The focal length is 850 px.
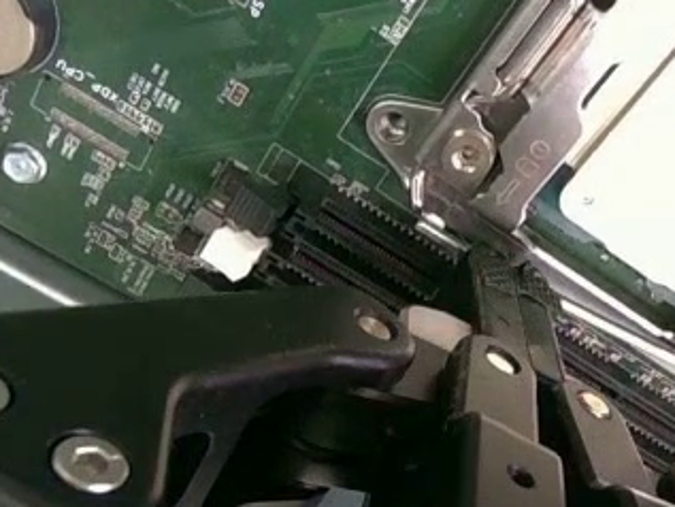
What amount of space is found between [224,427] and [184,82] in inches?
3.08

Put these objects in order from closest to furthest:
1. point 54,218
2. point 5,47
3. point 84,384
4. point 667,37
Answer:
point 84,384
point 667,37
point 5,47
point 54,218

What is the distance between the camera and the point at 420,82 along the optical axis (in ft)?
0.474

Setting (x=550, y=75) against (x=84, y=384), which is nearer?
(x=84, y=384)

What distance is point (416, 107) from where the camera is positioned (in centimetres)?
14.6

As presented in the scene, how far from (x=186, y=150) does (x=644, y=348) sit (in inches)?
3.69

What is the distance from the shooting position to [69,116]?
160mm

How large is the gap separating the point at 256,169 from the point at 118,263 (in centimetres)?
3.7

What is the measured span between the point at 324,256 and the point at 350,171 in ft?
0.054

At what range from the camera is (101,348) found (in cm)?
8.5

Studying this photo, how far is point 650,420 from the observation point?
0.167 meters

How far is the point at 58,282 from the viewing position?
0.571 ft

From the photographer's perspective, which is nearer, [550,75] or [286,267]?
[550,75]

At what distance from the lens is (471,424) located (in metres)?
0.094

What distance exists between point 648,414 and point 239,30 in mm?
107

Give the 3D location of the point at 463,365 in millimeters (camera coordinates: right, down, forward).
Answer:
(17, 15, 111)

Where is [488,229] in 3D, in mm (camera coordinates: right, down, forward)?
(27, -4, 150)

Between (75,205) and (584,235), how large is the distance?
9.6cm

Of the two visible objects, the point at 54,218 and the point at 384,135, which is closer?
the point at 384,135

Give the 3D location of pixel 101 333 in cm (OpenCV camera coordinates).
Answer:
(-2.3, 0.8, 8.7)

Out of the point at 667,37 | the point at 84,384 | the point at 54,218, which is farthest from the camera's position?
the point at 54,218

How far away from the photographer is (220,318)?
9.7 cm

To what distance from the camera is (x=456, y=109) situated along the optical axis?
0.140m
